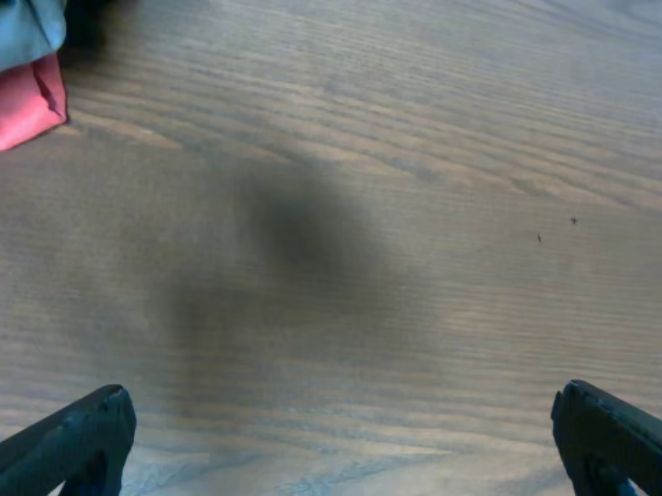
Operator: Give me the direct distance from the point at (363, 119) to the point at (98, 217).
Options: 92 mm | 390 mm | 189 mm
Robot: 189 mm
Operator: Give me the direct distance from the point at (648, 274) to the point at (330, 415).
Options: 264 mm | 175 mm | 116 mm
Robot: 264 mm
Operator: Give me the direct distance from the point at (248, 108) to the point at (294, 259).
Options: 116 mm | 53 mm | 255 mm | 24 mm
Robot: 116 mm
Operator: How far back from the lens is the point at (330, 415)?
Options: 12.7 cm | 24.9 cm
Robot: 24.9 cm
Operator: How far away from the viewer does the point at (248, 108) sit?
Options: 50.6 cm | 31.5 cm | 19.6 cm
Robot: 31.5 cm
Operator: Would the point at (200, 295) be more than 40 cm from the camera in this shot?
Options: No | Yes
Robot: No
